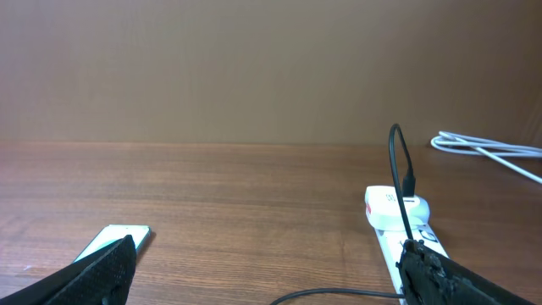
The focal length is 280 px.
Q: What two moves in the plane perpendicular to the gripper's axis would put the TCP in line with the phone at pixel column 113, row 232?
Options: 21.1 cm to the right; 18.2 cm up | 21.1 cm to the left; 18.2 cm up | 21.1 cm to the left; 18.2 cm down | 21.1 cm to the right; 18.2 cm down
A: 21.1 cm to the left; 18.2 cm down
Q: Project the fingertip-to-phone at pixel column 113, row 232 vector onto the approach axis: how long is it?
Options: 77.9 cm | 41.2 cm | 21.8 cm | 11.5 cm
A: 21.8 cm
